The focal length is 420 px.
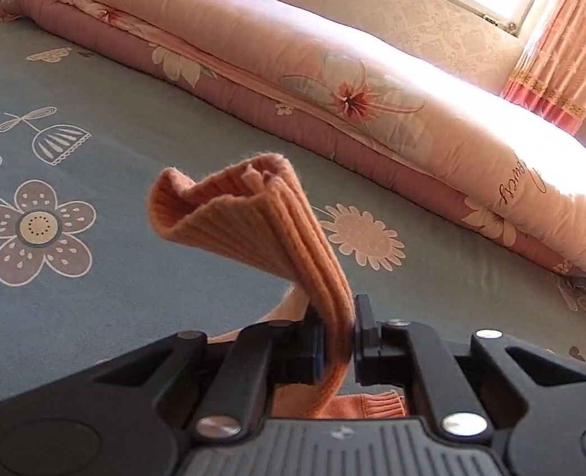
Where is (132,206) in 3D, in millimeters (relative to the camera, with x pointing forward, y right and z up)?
(528, -214, 39)

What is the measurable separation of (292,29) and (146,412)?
0.804m

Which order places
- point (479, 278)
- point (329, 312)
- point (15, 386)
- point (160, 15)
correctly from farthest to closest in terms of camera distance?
point (160, 15)
point (479, 278)
point (15, 386)
point (329, 312)

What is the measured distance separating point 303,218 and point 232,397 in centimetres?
5.1

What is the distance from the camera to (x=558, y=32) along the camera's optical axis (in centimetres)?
158.0

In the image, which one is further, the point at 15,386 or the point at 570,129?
the point at 570,129

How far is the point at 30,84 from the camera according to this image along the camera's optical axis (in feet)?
2.127

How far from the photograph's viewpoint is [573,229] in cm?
67.4

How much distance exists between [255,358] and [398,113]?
0.696m

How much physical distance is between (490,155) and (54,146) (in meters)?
0.736

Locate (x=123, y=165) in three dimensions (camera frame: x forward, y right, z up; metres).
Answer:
(0.583, -0.254, 0.104)

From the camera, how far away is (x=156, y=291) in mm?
444

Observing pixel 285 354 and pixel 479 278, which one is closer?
pixel 285 354

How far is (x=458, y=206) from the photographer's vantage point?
77.0 centimetres

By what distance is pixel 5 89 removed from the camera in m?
0.607

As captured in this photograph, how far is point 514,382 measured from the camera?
0.215ft

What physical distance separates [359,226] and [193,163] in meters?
0.286

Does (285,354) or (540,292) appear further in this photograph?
(540,292)

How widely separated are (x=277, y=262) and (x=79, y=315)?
0.354 meters

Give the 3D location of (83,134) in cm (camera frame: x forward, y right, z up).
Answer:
(59.8, -34.0, 15.7)

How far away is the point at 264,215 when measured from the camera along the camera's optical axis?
0.105 m

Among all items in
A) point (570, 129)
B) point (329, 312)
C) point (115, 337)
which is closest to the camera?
point (329, 312)

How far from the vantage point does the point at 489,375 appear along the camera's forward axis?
0.075 metres
